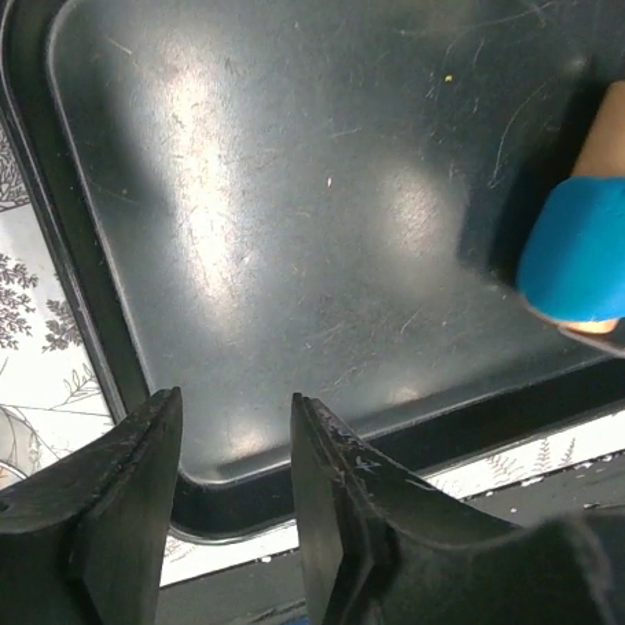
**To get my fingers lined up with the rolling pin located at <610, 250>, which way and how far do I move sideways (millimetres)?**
Right by 141mm

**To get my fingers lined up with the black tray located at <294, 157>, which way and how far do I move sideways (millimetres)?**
Right by 23mm

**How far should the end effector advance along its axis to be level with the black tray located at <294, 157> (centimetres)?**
11.0cm

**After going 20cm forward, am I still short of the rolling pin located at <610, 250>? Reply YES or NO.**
NO

